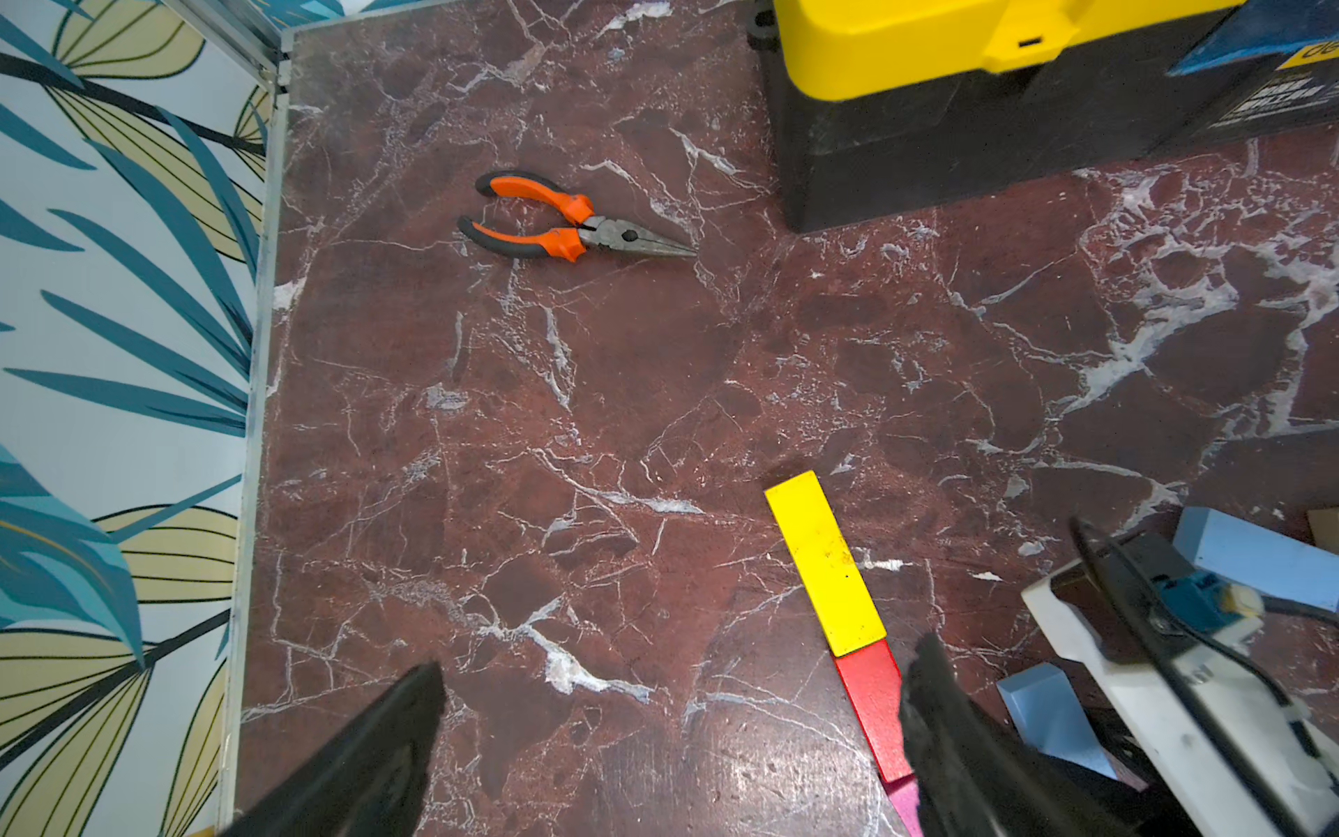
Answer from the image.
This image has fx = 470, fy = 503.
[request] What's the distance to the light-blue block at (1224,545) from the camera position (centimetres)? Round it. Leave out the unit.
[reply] 23
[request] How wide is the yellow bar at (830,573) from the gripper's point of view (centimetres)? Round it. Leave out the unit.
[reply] 3
